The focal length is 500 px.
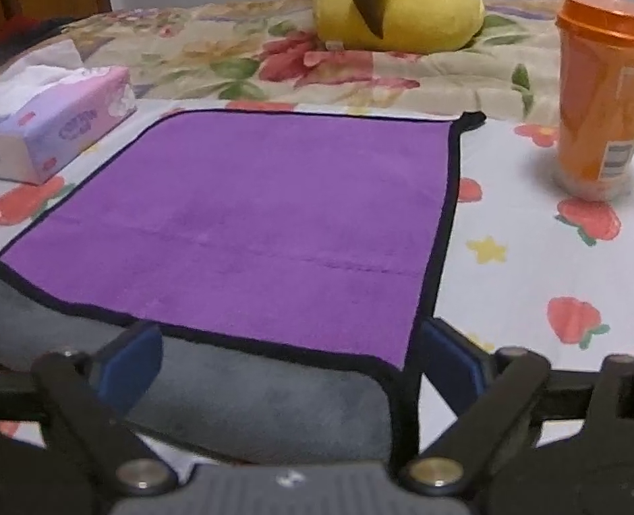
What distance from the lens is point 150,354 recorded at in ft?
0.399

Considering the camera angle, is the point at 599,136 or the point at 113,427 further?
the point at 599,136

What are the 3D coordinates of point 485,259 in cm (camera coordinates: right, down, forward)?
(9.9, 0.3, 28.3)

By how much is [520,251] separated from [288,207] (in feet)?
0.504

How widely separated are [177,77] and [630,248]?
0.585 meters

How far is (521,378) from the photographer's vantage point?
86 mm

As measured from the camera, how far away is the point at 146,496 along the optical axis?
54 mm

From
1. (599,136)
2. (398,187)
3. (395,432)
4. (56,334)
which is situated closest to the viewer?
(395,432)

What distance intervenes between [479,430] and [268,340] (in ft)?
0.603

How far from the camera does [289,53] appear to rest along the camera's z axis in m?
0.679

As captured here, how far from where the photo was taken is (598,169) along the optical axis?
299mm

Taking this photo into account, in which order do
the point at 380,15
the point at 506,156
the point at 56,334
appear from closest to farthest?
the point at 56,334, the point at 506,156, the point at 380,15

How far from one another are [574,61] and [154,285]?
0.974ft

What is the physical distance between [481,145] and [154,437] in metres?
0.320

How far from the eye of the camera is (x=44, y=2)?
1424 mm

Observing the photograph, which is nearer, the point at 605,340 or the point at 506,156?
the point at 605,340

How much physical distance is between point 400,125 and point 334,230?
157mm

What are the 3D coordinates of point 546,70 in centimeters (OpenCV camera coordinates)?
(28.8, -22.4, 54.0)

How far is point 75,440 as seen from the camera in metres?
0.064

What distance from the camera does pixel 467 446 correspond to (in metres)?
0.065

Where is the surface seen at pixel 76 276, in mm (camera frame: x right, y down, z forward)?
(-153, 15, 293)

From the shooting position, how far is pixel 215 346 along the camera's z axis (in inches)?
9.31

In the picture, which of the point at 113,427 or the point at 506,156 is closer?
the point at 113,427
